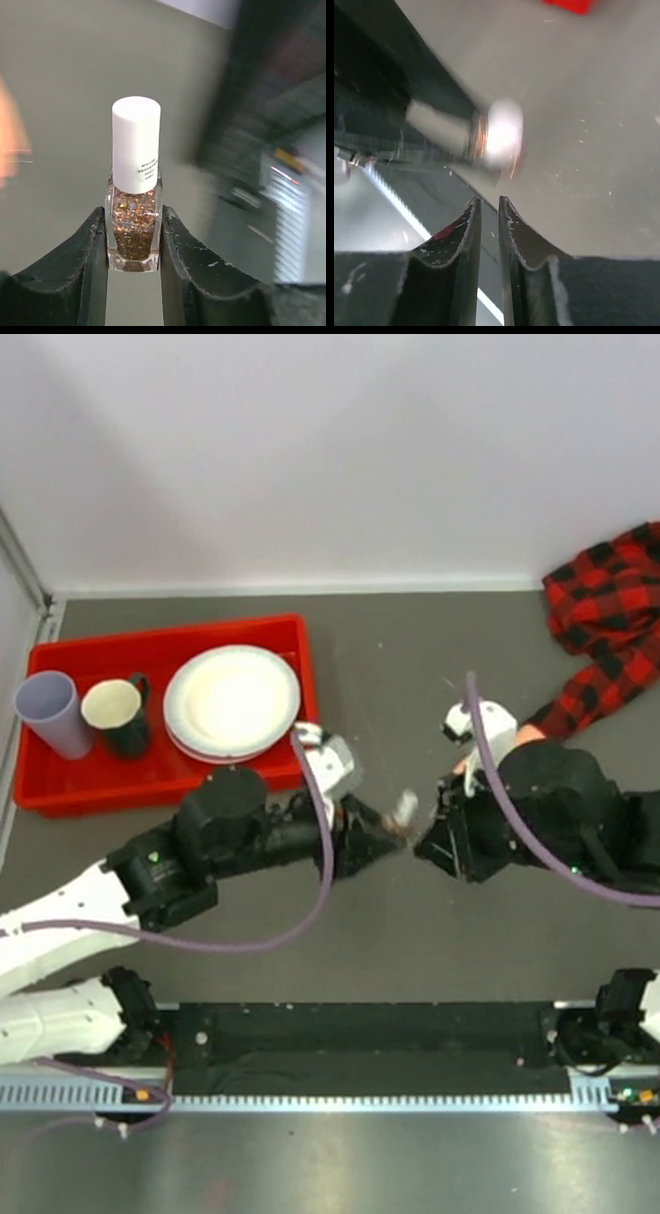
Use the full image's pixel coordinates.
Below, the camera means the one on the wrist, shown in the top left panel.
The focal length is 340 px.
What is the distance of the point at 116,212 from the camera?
114 millimetres

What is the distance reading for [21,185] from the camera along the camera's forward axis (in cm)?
38.6

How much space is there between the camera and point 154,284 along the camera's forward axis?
0.377 m

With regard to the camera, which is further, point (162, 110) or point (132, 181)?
point (162, 110)

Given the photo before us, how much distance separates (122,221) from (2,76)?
42.6 centimetres

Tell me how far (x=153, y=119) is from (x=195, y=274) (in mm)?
47

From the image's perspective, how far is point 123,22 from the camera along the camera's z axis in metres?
0.581

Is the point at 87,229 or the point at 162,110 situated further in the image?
the point at 162,110

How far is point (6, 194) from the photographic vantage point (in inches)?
14.76

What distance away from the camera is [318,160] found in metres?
0.544

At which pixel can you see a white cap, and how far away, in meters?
(136, 142), 0.104 meters

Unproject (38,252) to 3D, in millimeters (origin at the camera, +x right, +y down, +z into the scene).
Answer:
(-137, 99, 355)

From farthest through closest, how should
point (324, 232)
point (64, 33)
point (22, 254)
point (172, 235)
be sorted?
point (64, 33) > point (324, 232) > point (22, 254) > point (172, 235)

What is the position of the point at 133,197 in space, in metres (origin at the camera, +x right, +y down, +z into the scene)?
(-0.010, 0.012, 0.115)

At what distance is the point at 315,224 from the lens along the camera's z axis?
18.91 inches

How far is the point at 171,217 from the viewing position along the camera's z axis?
130mm

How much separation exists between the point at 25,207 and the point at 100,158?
0.377 feet

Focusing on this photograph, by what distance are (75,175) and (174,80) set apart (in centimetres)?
23.5
